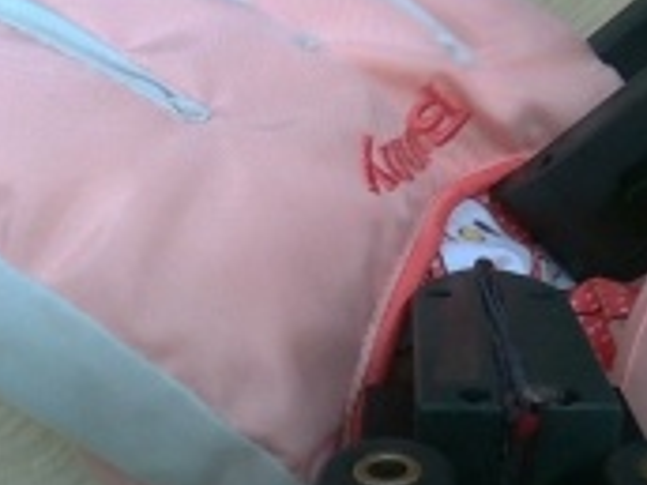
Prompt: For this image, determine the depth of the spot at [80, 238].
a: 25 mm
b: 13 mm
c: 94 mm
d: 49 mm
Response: c

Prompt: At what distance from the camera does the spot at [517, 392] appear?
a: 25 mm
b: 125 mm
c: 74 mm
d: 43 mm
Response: c

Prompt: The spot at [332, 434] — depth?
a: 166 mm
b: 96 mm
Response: b

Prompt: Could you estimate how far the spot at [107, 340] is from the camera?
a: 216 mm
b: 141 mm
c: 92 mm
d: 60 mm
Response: c

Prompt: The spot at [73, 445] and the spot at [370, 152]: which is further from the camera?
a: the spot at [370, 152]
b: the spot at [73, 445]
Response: b

